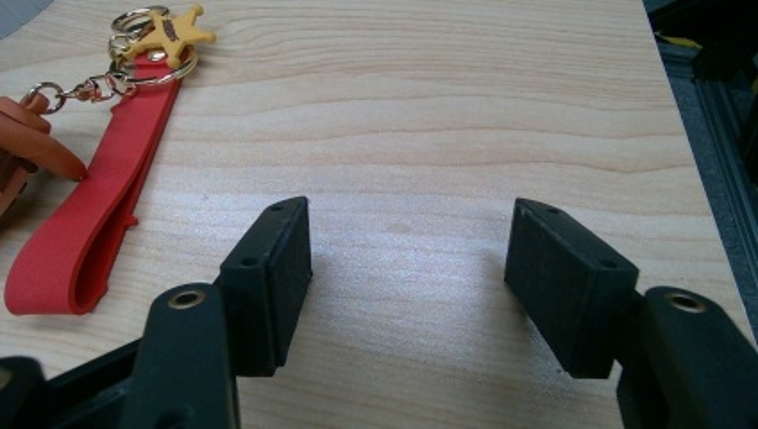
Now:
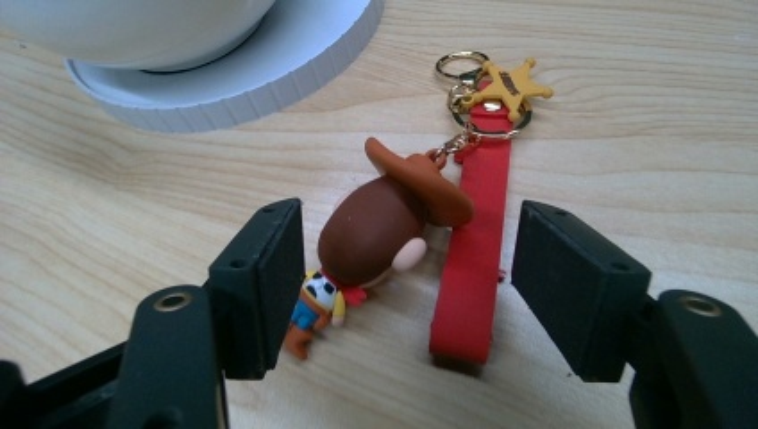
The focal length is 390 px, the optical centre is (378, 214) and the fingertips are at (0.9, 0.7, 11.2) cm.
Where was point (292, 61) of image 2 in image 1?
out of view
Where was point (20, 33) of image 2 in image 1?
out of view
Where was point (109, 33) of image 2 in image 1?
out of view
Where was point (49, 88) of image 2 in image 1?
out of view
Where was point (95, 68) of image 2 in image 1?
out of view
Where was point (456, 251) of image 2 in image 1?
[71, 202]
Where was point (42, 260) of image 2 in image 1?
out of view
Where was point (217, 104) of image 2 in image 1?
out of view
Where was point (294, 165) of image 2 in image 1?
out of view
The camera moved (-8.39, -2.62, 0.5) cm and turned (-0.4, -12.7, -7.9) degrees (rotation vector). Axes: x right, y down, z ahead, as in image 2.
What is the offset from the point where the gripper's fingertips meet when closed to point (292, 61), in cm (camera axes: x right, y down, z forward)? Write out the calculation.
Same point in image 1: out of view, so can't triangulate
Depth by eye ≈ 16.7 cm
Right of the camera = (x − centre x) × depth / focal length = (292 − 378) × 16.7 / 390 = -3.7 cm
Down from the camera = (y − centre y) × depth / focal length = (61 − 214) × 16.7 / 390 = -6.6 cm
Offset = (right, down, depth) − fingertips = (-3.7, -6.6, 16.7) − (0.9, 0.7, 11.2) = (-4.6, -7.3, 5.5) cm
Between the fingers? no
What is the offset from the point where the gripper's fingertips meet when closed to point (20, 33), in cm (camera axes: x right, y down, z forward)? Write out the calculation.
Same point in image 1: out of view, so can't triangulate
Depth by eye ≈ 13.7 cm
Right of the camera = (x − centre x) × depth / focal length = (20 − 378) × 13.7 / 390 = -12.6 cm
Down from the camera = (y − centre y) × depth / focal length = (33 − 214) × 13.7 / 390 = -6.4 cm
Offset = (right, down, depth) − fingertips = (-12.6, -6.4, 13.7) − (0.9, 0.7, 11.2) = (-13.5, -7.1, 2.5) cm
Between the fingers? no
